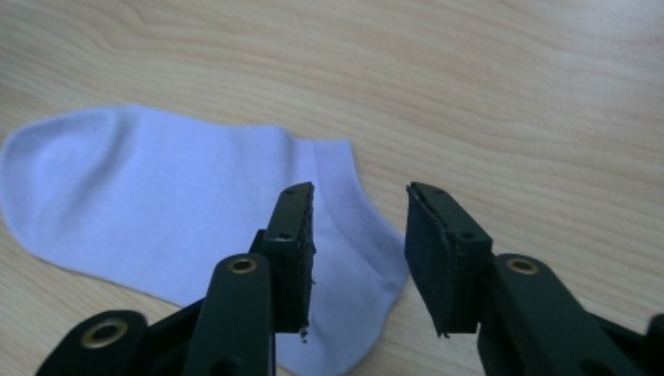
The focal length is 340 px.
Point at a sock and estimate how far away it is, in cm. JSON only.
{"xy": [141, 187], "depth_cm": 15.1}
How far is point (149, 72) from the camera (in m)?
0.187
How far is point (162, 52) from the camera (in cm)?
19.5
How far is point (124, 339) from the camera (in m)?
0.052
